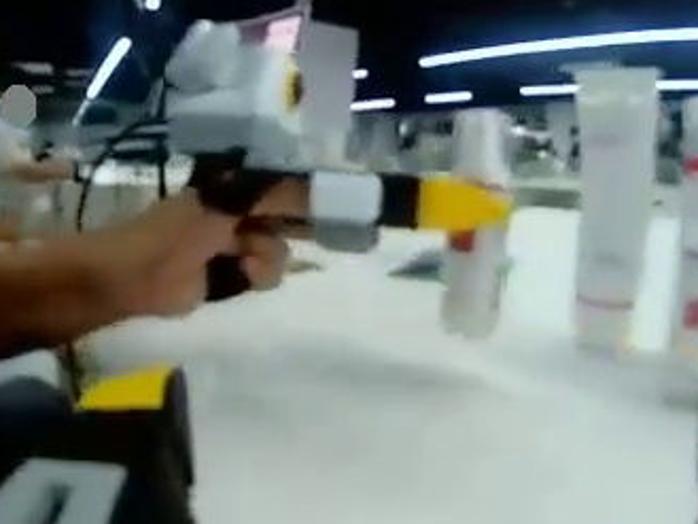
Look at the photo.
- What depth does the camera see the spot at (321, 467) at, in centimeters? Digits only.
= 17.4
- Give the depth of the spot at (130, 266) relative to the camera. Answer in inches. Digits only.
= 8.5
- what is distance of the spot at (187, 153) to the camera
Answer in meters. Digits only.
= 0.222
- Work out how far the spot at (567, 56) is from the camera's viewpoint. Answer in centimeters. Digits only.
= 439.8
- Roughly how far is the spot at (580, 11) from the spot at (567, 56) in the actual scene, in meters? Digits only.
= 0.852
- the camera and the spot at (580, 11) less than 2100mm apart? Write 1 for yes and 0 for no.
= 0
